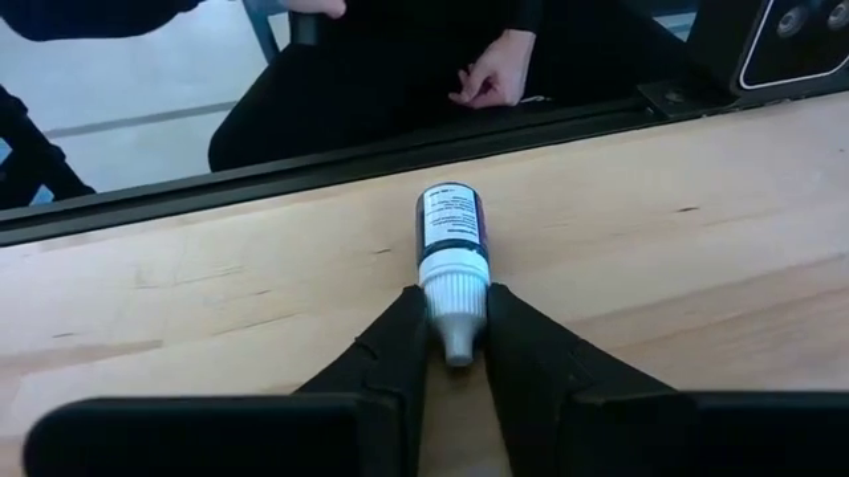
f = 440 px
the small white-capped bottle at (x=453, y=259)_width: 1.7 centimeters
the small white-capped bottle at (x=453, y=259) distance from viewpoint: 10.4 centimeters
